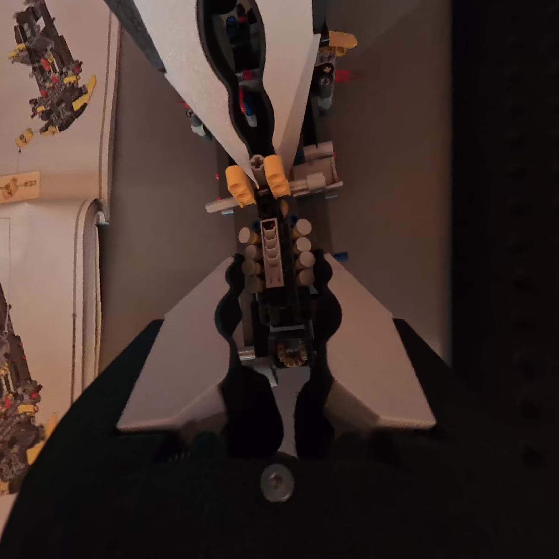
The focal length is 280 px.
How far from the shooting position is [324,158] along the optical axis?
0.508ft

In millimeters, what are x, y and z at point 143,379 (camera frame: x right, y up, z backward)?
(-36, -27, -73)

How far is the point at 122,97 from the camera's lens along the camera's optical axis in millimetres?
240

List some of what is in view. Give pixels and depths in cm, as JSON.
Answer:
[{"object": "open instruction booklet", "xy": [24, 210], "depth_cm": 20.8}, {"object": "lego model", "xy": [273, 257], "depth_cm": 12.8}, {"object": "grey table", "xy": [166, 175], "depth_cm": 21.8}]

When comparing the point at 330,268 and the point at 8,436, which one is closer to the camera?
the point at 330,268

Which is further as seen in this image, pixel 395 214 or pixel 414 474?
pixel 395 214

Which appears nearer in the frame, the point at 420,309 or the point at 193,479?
the point at 193,479

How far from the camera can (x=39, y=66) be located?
258mm

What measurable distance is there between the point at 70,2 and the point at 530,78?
0.382 metres

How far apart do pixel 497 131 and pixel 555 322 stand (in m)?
0.114

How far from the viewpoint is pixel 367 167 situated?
19.6 centimetres

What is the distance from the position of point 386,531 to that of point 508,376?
13.9cm

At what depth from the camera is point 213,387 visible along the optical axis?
7.0 cm

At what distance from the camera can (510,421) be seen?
133 mm

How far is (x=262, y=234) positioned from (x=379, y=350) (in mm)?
72

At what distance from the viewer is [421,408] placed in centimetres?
6.5

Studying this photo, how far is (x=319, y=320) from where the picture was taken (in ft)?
0.362

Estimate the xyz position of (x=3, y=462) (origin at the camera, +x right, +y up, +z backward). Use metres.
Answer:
(-0.189, -0.126, -0.186)
